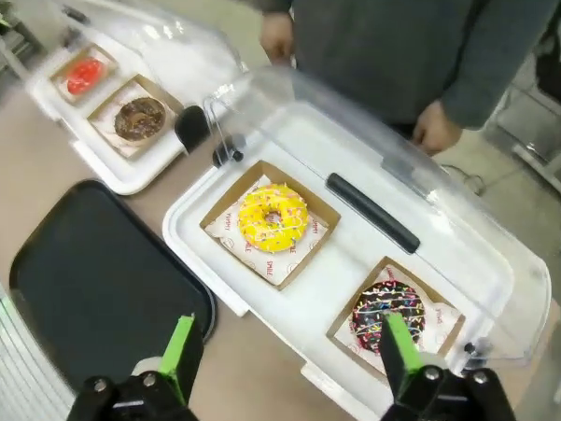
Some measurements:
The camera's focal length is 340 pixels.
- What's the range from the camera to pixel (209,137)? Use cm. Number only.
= 53.2
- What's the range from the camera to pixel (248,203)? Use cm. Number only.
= 44.1
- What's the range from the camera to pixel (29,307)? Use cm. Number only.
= 43.3
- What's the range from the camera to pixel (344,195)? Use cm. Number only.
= 26.9
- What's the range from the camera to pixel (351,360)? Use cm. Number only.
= 38.8
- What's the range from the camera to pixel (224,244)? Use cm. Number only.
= 44.0
